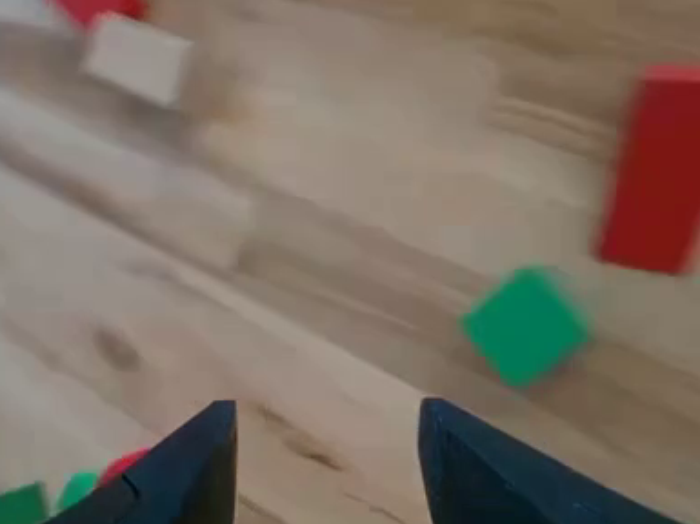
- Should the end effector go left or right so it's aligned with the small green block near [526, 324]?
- right
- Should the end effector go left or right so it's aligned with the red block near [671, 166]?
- right
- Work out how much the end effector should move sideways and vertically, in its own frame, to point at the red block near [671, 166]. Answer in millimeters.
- 112 millimeters right / 37 millimeters up
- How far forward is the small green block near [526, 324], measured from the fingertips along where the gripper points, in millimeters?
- 87 millimeters
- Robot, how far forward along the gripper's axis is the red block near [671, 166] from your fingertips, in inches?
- 3.6 inches
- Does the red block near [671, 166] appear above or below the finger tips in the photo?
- above
